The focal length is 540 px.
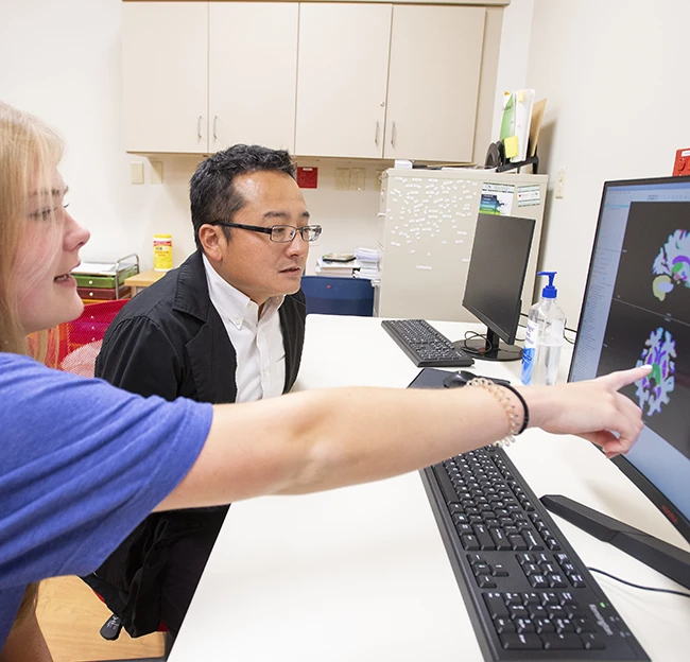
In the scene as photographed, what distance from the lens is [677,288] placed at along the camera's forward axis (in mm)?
686

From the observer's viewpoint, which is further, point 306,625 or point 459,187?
point 459,187

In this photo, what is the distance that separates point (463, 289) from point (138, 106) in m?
2.06

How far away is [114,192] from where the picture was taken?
3.42 meters

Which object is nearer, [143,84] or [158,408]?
[158,408]

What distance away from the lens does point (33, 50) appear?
3236 mm

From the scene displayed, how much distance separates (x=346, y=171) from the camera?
3.37 metres

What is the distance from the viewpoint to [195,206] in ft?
4.69

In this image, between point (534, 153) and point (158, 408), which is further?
point (534, 153)

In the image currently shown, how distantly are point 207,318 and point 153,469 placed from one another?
78cm

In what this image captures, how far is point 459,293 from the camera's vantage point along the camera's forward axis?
237cm

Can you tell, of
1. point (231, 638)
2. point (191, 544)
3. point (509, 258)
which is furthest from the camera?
point (509, 258)

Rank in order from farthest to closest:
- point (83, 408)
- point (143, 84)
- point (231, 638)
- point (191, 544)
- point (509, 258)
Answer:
point (143, 84) → point (509, 258) → point (191, 544) → point (231, 638) → point (83, 408)

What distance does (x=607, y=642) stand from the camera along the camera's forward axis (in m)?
0.56

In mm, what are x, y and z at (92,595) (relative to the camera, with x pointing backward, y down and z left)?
(-1660, 820, 781)

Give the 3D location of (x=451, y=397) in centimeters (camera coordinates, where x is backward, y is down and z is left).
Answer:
(-61, 7, -12)

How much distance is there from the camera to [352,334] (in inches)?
72.9

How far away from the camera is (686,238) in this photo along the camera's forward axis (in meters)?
0.67

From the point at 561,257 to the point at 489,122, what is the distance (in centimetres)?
116

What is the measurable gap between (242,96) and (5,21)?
1.60 metres

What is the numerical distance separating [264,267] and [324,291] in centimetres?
147

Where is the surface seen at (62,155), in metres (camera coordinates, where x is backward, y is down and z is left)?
(-0.72, -0.24, 0.38)

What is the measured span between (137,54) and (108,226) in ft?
3.51
